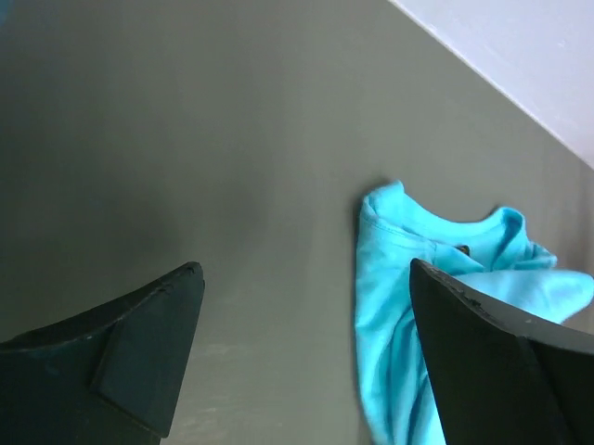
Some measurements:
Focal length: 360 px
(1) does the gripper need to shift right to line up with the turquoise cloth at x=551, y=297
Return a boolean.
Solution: true
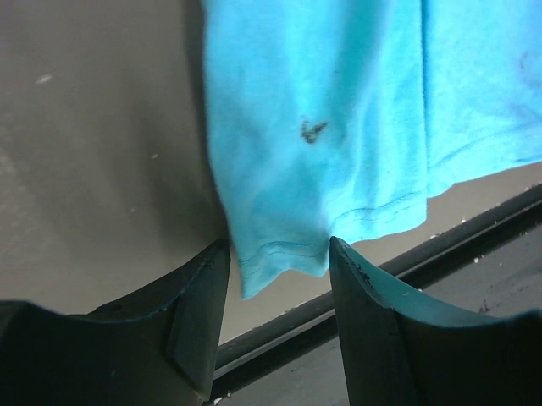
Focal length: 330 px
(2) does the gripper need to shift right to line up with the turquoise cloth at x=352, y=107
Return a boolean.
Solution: true
